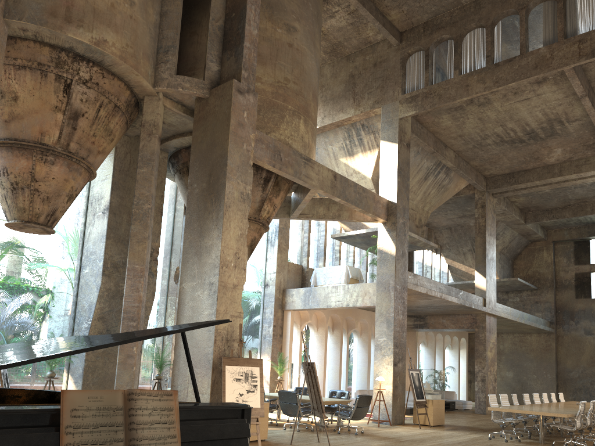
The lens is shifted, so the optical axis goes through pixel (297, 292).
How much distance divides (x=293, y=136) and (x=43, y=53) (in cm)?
540

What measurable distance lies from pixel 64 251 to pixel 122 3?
41011mm

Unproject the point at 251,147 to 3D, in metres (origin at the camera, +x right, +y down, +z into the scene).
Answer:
(-0.85, -2.66, 9.39)

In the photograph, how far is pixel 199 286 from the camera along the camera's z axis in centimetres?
894

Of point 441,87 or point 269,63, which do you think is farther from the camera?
point 441,87

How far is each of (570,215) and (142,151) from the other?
20783mm

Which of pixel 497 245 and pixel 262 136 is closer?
pixel 262 136

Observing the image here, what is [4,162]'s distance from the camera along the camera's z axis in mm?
8617

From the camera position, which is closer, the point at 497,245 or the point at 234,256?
the point at 234,256

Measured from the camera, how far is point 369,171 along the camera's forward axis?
17116mm

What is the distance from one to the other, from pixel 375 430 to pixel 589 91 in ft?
34.7

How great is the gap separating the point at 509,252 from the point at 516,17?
1293 centimetres

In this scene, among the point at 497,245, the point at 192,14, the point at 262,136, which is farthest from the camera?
the point at 497,245

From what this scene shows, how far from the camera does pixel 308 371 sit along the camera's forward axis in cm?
978

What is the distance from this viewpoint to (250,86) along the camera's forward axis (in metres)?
9.45

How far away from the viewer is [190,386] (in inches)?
342

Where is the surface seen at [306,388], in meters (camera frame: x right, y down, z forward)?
(0.25, 2.64, 13.91)

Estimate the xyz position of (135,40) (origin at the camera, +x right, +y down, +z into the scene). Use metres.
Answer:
(-2.80, -4.34, 8.81)

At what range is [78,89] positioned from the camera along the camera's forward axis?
8590mm

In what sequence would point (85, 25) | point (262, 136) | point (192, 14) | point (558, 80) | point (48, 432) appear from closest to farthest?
point (48, 432) < point (85, 25) < point (262, 136) < point (192, 14) < point (558, 80)

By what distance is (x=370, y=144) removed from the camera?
54.5 ft

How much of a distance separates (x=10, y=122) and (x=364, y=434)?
9.25 m

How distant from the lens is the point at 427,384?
1832 inches
